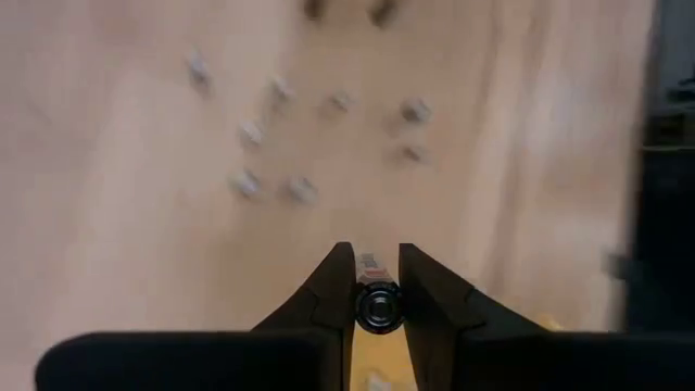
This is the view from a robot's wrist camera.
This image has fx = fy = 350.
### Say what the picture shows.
A black gripper with a round-ended dark object between its jaws is seen above a blurry, light wood-toned surface scattered with small greyish items.

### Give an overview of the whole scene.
A black gripper reaches over a pale, wood-toned surface, with a dark, round-ended object between its jaws. Several small greyish items are scattered on the surface beyond it, and two dark items sit at the top edge. The background is blurry, with something yellow behind the gripper and a dark area on the right.

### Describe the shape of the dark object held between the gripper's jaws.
The end facing the camera is round, with a ring-like rim.

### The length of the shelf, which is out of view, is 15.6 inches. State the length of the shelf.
The shelf is 15.6 inches long.

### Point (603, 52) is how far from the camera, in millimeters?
~412 mm

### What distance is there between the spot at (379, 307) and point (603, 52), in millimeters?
~478 mm

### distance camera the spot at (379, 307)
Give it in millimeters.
~90 mm

